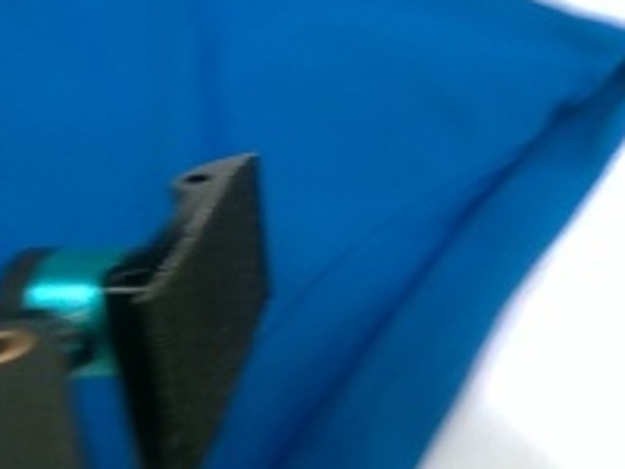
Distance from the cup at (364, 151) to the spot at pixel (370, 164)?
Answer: I can't spot any cup.
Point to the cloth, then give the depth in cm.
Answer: (64, 110), 21.2 cm
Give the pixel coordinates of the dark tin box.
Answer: This image doesn't seem to have a dark tin box in it.
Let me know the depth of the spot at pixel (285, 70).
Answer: Approx. 21.0 cm
